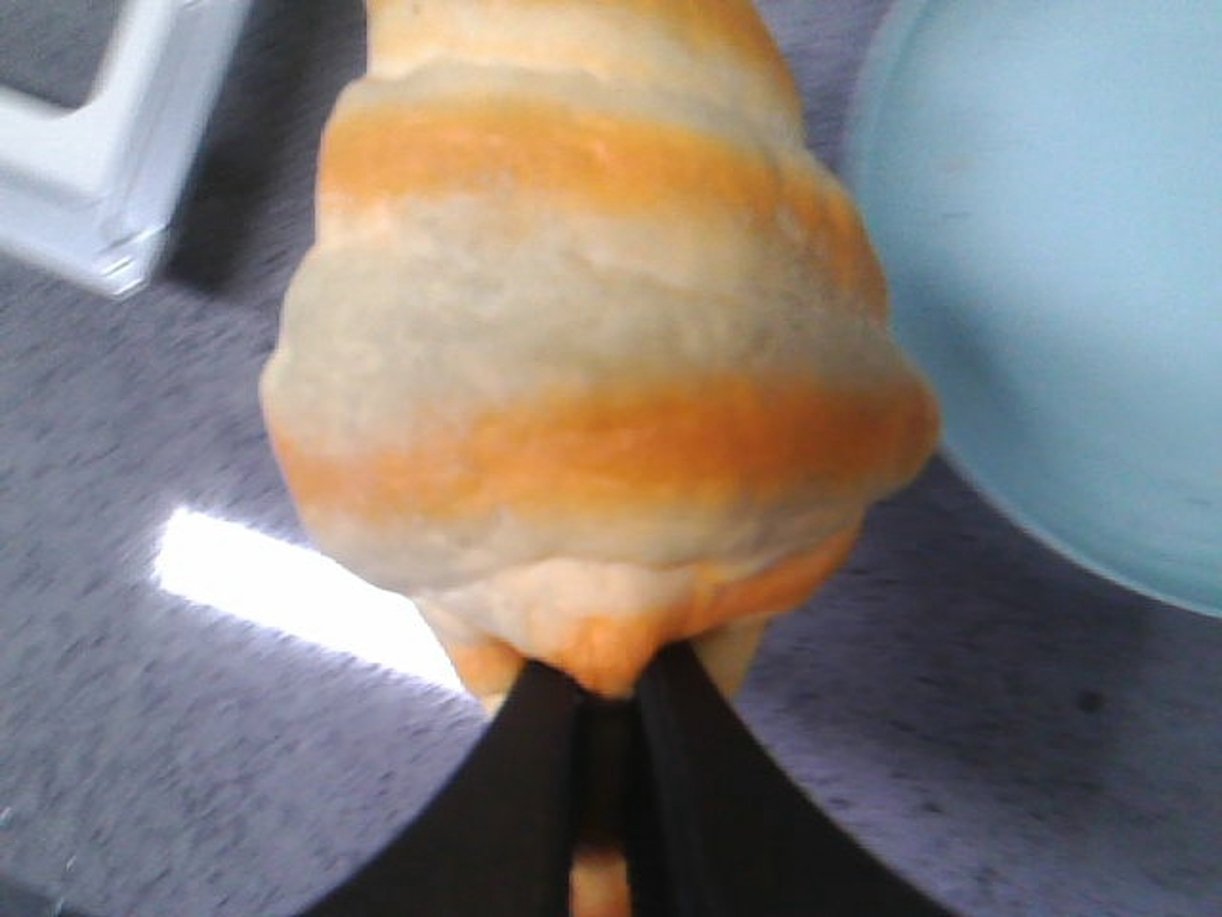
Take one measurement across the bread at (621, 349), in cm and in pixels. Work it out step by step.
True size ≈ 7.8 cm
Edge pixels: (277, 349), (896, 349)
Size in the image = 896 − 277 = 619 px
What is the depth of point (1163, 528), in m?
0.254
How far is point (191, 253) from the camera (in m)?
0.288
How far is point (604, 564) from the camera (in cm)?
10.0
